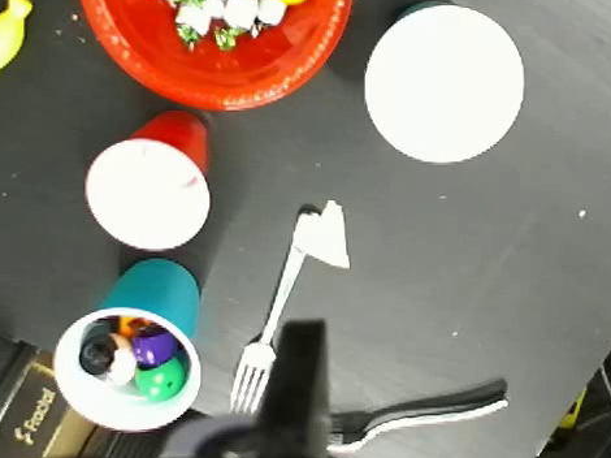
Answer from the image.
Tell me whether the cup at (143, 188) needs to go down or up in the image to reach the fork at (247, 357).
down

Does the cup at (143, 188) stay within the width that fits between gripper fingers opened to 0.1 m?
Yes

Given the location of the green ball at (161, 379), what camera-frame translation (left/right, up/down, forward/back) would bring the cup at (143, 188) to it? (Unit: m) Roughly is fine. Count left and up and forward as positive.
(0.00, -0.13, 0.05)

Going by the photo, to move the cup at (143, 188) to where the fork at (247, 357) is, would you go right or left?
right

